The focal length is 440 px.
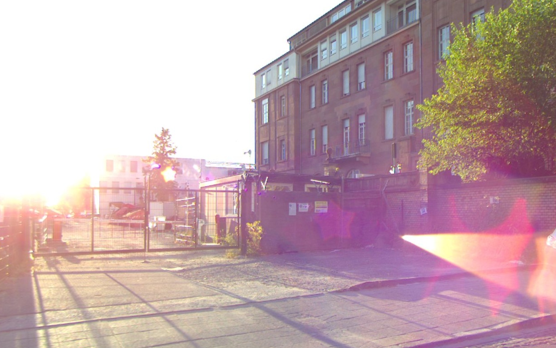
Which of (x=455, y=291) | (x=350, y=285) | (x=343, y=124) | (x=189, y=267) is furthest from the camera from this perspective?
(x=343, y=124)

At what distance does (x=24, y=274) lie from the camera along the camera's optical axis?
1026 centimetres

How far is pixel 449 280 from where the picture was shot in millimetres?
9146

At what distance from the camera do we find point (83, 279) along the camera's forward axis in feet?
31.4

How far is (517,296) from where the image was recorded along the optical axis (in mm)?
7849

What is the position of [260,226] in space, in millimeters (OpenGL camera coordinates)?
(-611, -1725, -15069)

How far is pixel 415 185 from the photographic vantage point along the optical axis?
55.4 ft

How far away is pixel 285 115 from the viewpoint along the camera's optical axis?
155ft

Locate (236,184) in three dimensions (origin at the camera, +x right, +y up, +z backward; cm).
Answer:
(-167, -43, -1801)

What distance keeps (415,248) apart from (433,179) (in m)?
2.66

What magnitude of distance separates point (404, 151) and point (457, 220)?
15.1 meters

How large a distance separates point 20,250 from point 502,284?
11.7 meters

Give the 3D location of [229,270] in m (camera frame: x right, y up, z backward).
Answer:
(-1.24, -2.35, -11.15)

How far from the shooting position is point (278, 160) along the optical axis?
1893 inches

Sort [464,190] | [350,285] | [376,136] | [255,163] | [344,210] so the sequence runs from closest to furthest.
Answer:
[350,285] < [464,190] < [344,210] < [376,136] < [255,163]

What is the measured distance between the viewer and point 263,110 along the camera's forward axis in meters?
52.1

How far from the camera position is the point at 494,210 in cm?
1277

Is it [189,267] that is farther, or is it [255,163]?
[255,163]

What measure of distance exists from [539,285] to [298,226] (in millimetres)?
8426

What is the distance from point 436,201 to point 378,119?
2023cm

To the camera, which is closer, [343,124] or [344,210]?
[344,210]

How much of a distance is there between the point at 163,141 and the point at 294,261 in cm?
5567

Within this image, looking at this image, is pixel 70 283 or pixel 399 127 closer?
pixel 70 283
